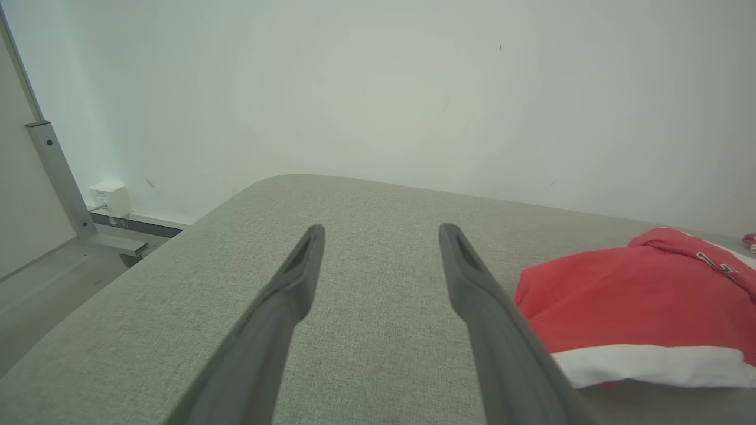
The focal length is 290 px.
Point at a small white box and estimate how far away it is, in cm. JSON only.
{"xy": [108, 192], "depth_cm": 76.6}
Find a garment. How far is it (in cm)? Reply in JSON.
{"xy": [639, 310], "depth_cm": 19.7}
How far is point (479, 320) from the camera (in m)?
0.08
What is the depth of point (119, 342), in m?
0.22
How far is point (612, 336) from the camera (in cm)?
18.5
